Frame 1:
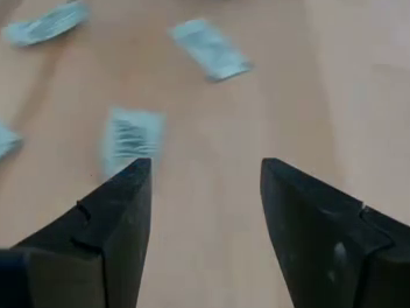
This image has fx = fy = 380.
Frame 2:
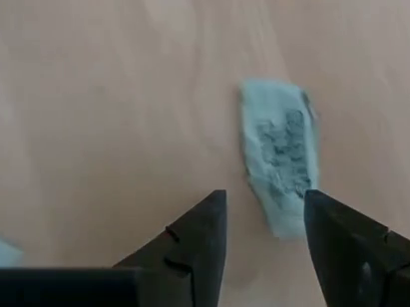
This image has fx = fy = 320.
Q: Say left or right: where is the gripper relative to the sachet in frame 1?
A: right
